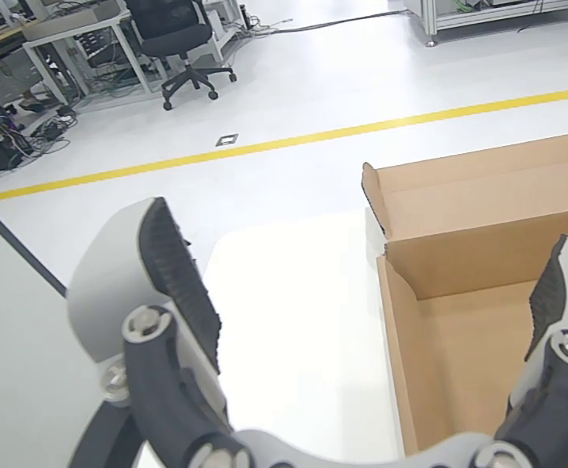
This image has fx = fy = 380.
**The spot at pixel (237, 126) — depth (meters)? Round it.**
about 2.5 meters

**Please determine how far apart the spot at pixel (237, 126) and the spot at pixel (216, 9) are. Answer in meters. Round it.**
about 2.1 meters

**The spot at pixel (356, 435) and the spot at pixel (14, 381): distance (meters)? Round it.**
about 0.5 meters

**Which one is deeper in the image, the spot at pixel (365, 24) or the spot at pixel (14, 381)?**
the spot at pixel (365, 24)

**Please determine how far apart the spot at pixel (170, 423) and the spot at pixel (365, 24) are. Answer in meters. Round it.**
about 4.0 meters

